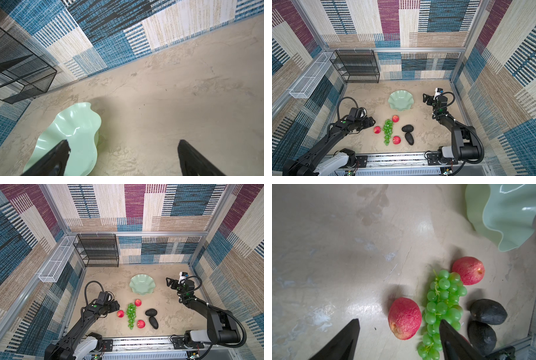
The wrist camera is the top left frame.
How far past the fingertips, in the pointing direction, is the bowl at x=76, y=137, in inches? Number only.
7.1
lateral delta fingertips to the bowl at x=76, y=137
I need it in inches.
left: 5.6
